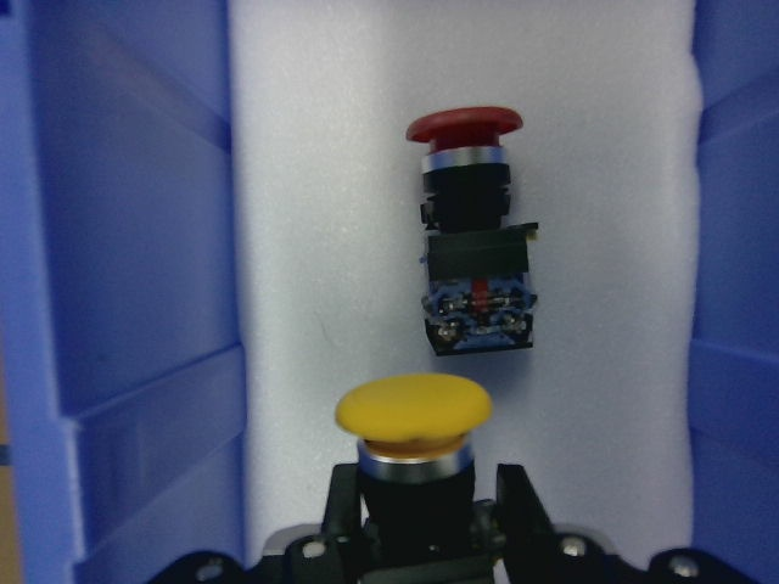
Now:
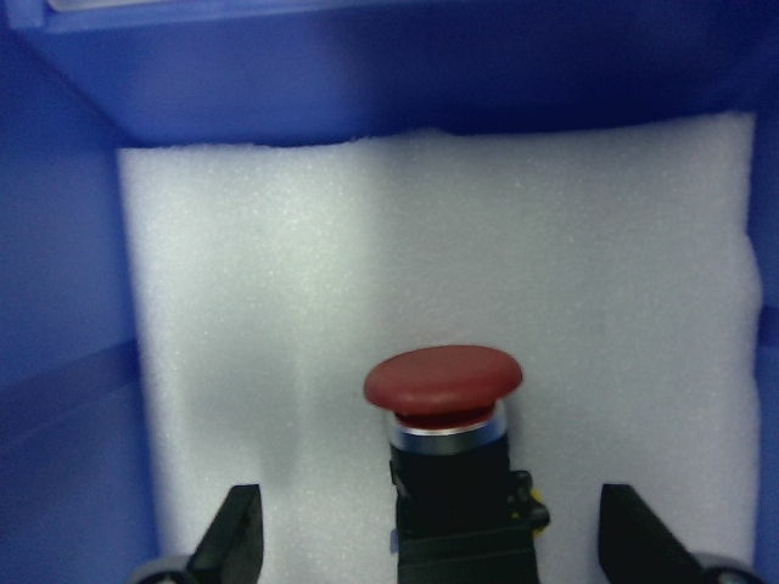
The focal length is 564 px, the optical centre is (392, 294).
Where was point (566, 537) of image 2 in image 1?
[551, 289]
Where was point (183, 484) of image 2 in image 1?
[259, 238]
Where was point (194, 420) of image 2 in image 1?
[271, 187]
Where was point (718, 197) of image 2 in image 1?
[667, 32]
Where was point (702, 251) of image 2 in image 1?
[656, 71]
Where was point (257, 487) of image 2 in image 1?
on the gripper
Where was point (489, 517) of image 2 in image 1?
[495, 226]
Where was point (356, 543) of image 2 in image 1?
[389, 289]
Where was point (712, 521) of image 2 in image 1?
[663, 279]
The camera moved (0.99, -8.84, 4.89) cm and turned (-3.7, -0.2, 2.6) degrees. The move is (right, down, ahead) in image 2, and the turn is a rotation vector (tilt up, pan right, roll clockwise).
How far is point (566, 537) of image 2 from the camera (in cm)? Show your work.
In image 1: (551, 289)
Lens distortion: small
Without the rotation = (551, 289) rotated by (3.7, 0.2, -2.6) degrees = (552, 245)
Disparity in y = 245 - 537 = -292 px
Pixels from centre = 245 - 294 = -49 px
Depth = (focal length * move down - pixels from centre * move ahead) / disparity = (564 * (-8.84) - (-49) * 4.89) / (-292) = (-4985.76 - (-239.61)) / (-292) = -4746.15 / (-292) = 16.3 cm
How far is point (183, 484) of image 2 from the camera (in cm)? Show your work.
In image 1: (259, 238)
Lens distortion: small
Without the rotation = (259, 238) rotated by (3.7, 0.2, -2.6) degrees = (257, 207)
Disparity in y = 207 - 484 = -277 px
Pixels from centre = 207 - 294 = -87 px
Depth = (focal length * move down - pixels from centre * move ahead) / disparity = (564 * (-8.84) - (-87) * 4.89) / (-277) = (-4985.76 - (-425.43)) / (-277) = -4560.33 / (-277) = 16.5 cm
